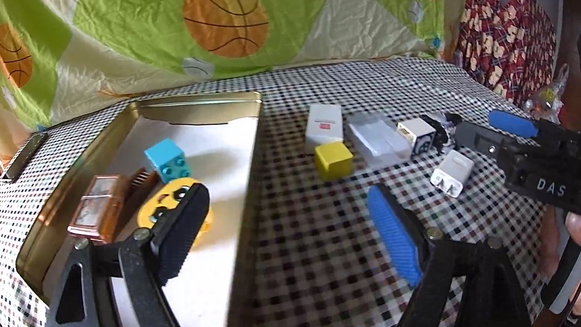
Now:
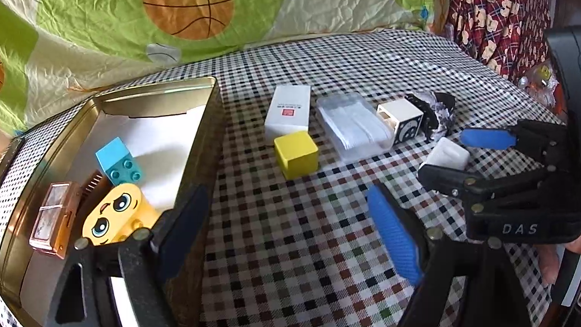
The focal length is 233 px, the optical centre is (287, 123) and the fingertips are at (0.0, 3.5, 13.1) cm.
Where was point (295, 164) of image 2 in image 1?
[334, 168]
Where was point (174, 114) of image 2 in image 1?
[216, 124]
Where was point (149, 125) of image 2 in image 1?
[191, 131]
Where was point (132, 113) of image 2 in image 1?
[173, 120]
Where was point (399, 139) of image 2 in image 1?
[415, 151]
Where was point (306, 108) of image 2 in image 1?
[339, 123]
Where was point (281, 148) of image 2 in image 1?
[322, 154]
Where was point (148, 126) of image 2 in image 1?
[190, 132]
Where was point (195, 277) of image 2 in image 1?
[247, 261]
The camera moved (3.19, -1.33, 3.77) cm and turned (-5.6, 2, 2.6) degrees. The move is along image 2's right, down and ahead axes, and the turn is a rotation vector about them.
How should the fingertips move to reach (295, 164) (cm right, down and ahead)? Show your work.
Same point in image 1: (334, 168)
Lens distortion: too large to triangulate
Depth ≈ 18.1 cm
Right of the camera = (x - centre x) · depth / focal length = (295 - 287) · 18.1 / 233 = 0.6 cm
Down from the camera = (y - centre y) · depth / focal length = (164 - 123) · 18.1 / 233 = 3.2 cm
Offset = (right, down, depth) - fingertips = (0.6, 3.2, 18.1) - (0.0, 3.5, 13.1) = (0.6, -0.3, 5.0) cm
Would the fingertips close on that exact spot? no
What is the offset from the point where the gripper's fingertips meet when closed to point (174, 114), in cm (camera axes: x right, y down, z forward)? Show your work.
Same point in image 1: (216, 124)
Lens distortion: too large to triangulate
Depth ≈ 26.4 cm
Right of the camera ≈ -14.0 cm
Down from the camera ≈ -1.1 cm
Offset = (right, down, depth) - fingertips = (-14.0, -1.1, 26.4) - (0.0, 3.5, 13.1) = (-14.0, -4.6, 13.3) cm
Would the fingertips close on that exact spot? no
